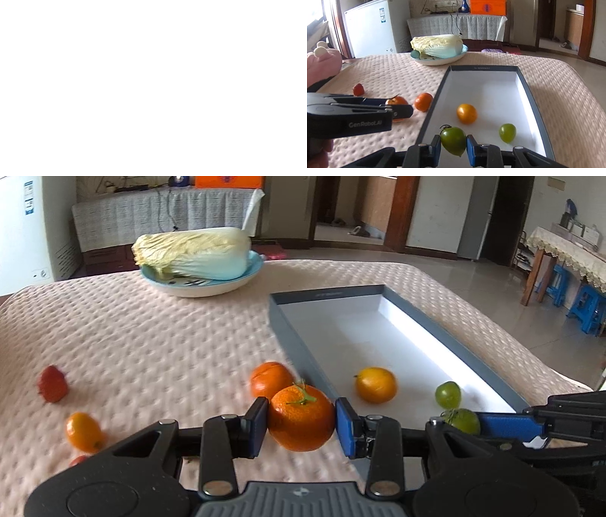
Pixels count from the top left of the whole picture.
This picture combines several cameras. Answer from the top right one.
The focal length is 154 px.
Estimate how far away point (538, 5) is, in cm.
152.6
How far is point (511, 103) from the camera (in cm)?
30.1
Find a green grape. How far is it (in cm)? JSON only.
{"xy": [507, 132], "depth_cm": 21.3}
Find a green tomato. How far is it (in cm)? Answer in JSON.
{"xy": [453, 143], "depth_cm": 13.7}
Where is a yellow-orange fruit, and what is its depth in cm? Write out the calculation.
Pixel: (467, 113)
Edges: (456, 114), (477, 114)
Size in pixels = 477 - 456 = 21 px
True size: about 3.6 cm
Distance = focal length * true size / size in pixels = 154 * 3.6 / 21 = 26.4 cm
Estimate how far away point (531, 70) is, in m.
0.424
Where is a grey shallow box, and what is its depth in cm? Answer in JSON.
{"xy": [540, 116], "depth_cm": 21.3}
